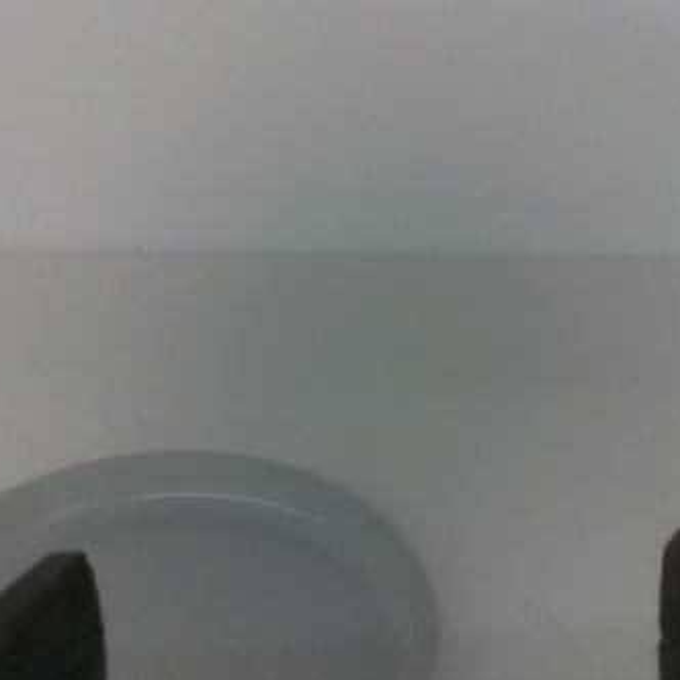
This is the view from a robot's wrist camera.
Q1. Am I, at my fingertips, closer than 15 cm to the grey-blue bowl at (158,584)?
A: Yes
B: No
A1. B

